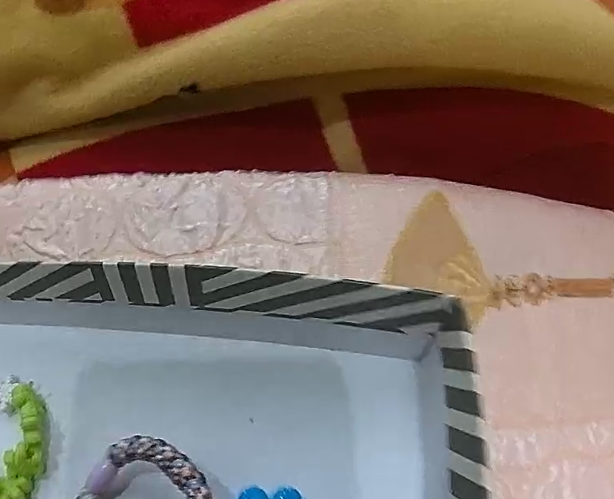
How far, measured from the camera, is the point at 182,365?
0.513 feet

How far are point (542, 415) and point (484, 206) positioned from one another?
8.0cm

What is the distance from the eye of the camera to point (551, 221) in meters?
0.195

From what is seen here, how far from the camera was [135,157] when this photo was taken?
192 millimetres

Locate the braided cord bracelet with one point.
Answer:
[142, 450]

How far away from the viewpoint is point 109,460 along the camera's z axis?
4.97 inches

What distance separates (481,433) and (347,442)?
0.152ft

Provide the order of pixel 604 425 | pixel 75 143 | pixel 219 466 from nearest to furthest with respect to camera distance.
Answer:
pixel 219 466 → pixel 604 425 → pixel 75 143

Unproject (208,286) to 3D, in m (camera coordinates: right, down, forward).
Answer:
(-0.028, 0.011, 0.144)

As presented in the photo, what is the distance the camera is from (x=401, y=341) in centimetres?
15.7

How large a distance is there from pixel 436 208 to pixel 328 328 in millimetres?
66

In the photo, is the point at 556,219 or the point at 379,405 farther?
the point at 556,219

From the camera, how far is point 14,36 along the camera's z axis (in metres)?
0.154

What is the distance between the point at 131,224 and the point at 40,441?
8.0 centimetres

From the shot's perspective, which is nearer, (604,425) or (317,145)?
(604,425)

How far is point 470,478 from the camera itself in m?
0.112

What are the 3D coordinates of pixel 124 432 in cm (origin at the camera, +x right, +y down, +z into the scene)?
(-5.6, 5.6, 14.0)

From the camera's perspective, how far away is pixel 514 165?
20.0cm
